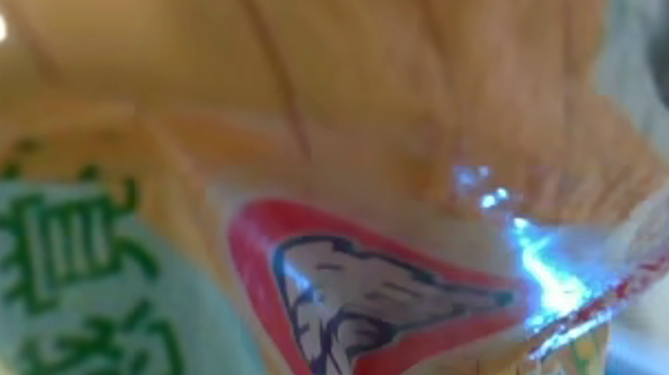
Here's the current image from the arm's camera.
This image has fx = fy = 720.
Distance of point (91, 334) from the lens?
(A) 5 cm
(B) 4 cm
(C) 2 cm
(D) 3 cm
(A)
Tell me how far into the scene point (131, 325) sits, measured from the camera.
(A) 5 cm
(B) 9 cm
(A)
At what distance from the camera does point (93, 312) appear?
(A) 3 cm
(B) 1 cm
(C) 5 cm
(C)
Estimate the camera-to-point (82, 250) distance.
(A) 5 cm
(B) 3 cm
(A)
